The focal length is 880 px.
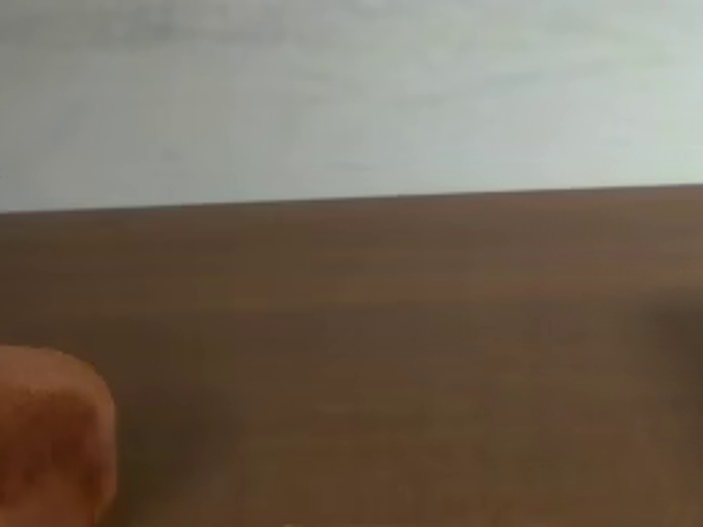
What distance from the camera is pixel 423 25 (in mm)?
556

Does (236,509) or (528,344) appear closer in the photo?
(236,509)

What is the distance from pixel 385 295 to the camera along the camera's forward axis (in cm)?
49.3

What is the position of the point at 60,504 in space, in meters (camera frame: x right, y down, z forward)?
(-0.100, 0.084, 0.323)

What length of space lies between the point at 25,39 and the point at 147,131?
3.42 inches

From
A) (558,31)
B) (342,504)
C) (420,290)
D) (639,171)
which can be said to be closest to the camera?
(342,504)

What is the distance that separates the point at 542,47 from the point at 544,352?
0.23 m

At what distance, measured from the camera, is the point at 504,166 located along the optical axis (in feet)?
1.96

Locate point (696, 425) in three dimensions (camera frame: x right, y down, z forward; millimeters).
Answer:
(153, 72, 371)

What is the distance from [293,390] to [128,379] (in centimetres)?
8.1

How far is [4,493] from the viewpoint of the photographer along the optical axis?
0.32 m

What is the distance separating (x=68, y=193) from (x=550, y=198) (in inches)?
12.68

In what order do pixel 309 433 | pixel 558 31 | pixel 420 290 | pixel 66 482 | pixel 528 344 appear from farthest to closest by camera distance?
pixel 558 31, pixel 420 290, pixel 528 344, pixel 309 433, pixel 66 482

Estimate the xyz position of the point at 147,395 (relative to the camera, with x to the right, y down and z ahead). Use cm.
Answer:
(-9.3, 6.2, 42.9)

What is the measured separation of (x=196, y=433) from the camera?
0.40 metres

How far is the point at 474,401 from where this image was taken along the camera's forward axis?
0.40m

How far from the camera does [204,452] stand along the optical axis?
0.39 m

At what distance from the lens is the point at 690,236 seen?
0.53m

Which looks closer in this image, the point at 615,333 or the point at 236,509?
the point at 236,509

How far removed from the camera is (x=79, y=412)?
32.6cm

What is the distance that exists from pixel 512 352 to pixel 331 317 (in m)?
0.10

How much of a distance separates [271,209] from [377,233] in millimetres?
81

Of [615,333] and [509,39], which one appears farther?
[509,39]
